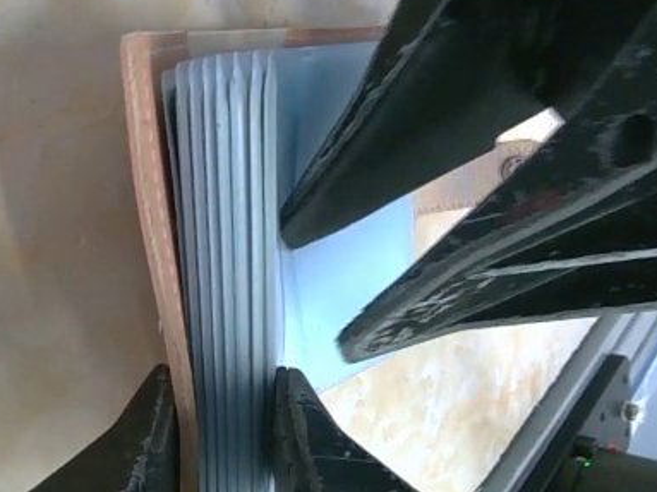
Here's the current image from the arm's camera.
depth reading for the spot at pixel (11, 117): 0.136m.
the spot at pixel (570, 300) z-depth: 0.177m.
range to the spot at pixel (590, 359): 0.437m.
the spot at pixel (367, 259) z-depth: 0.213m.
deeper of the spot at pixel (71, 396) and the spot at pixel (606, 107): The spot at pixel (71, 396).
depth of the spot at pixel (112, 215): 0.157m.
